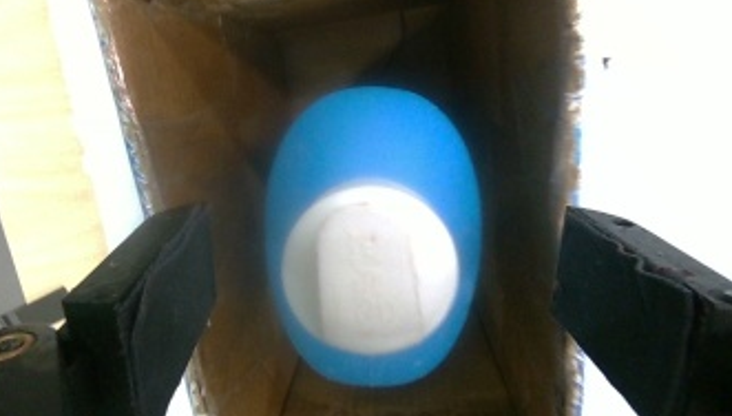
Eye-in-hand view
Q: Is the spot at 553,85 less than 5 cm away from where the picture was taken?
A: Nope
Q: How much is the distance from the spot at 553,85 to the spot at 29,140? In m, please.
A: It comes to 0.309 m.
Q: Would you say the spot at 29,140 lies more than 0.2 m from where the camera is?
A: Yep
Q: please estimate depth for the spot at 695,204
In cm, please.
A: Close to 27.7 cm.
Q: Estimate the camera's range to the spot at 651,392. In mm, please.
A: Its depth is about 75 mm.
